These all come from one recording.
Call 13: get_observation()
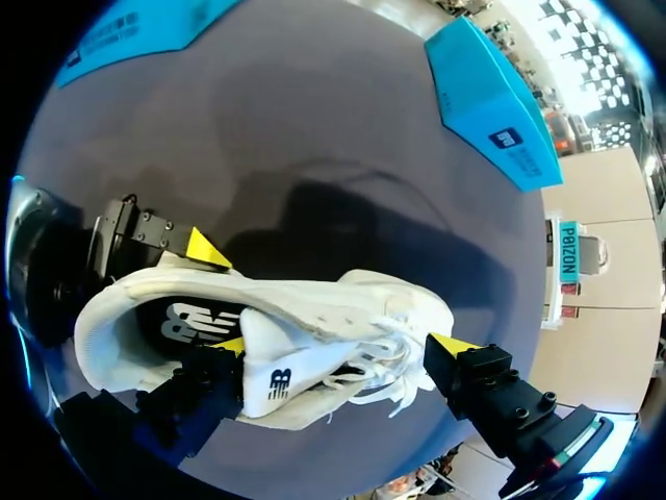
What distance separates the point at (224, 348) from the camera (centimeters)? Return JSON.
{"estimate_cm": 7.9}
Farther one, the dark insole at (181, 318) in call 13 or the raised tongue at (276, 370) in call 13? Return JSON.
{"estimate": "dark insole"}
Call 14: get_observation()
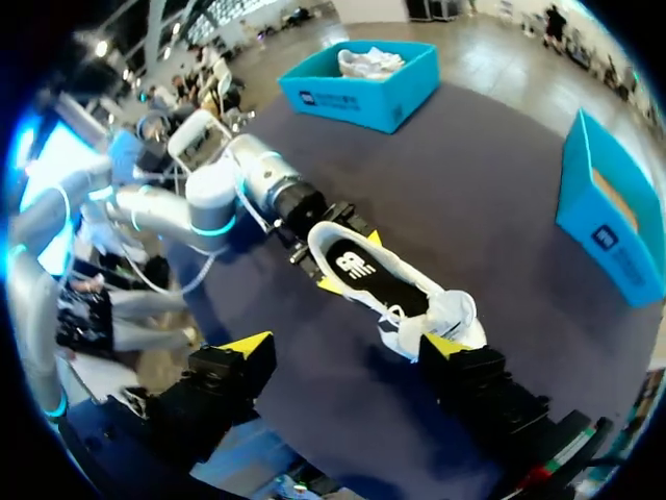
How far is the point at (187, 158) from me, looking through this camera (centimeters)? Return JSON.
{"estimate_cm": 233.3}
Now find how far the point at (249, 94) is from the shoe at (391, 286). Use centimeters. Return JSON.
{"estimate_cm": 388.6}
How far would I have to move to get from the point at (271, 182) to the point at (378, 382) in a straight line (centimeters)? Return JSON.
{"estimate_cm": 36.5}
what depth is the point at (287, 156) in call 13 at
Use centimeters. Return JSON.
{"estimate_cm": 18.6}
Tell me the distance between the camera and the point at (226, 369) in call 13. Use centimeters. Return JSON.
{"estimate_cm": 6.6}
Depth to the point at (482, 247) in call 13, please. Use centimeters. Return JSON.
{"estimate_cm": 31.8}
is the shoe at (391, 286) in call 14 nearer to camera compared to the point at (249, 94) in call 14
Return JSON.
{"estimate": true}
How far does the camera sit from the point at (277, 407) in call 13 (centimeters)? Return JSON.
{"estimate_cm": 8.1}
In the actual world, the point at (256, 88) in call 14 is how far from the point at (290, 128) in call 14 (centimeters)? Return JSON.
{"estimate_cm": 345.2}
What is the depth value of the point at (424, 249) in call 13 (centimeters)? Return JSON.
{"estimate_cm": 25.5}
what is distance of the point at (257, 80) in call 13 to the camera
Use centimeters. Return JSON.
{"estimate_cm": 16.9}
